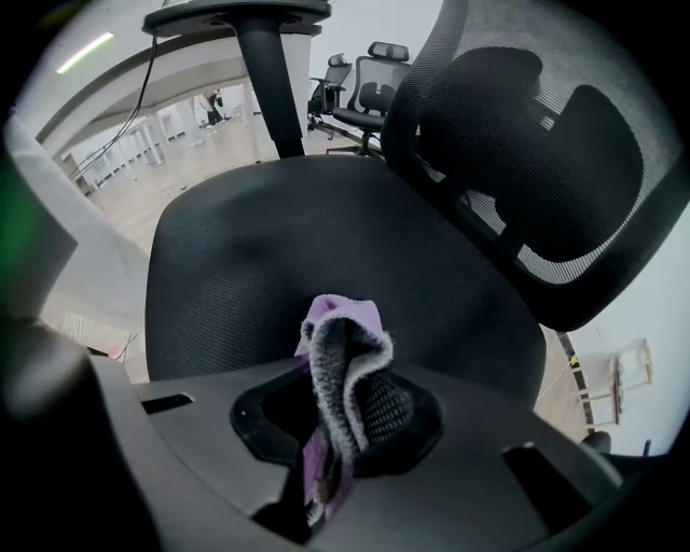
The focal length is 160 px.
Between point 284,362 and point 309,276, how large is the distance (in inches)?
3.20

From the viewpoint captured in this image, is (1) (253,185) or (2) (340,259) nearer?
(2) (340,259)

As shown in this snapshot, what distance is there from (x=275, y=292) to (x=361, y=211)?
14.8 cm

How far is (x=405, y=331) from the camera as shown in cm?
12.7

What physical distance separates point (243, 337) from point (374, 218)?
0.195 metres

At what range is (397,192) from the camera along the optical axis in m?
0.257

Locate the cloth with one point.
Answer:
(342, 325)

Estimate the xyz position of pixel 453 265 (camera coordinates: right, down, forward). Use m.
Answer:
(0.136, -0.009, 0.180)

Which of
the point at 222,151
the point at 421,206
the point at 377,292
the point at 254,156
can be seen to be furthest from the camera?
the point at 222,151

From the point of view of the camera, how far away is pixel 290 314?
0.124 metres

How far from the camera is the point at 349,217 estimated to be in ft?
0.638

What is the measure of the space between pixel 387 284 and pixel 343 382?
9.6cm

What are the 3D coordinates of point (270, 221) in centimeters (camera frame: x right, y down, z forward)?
(-8.5, -5.9, 16.9)

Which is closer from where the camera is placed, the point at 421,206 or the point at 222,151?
the point at 421,206

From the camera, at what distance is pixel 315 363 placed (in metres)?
0.078

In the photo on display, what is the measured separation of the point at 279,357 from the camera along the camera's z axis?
10.6 cm

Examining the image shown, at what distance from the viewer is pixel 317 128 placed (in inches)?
72.48

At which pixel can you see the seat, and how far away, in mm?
[281, 248], 154 mm

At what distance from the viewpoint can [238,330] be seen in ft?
0.362
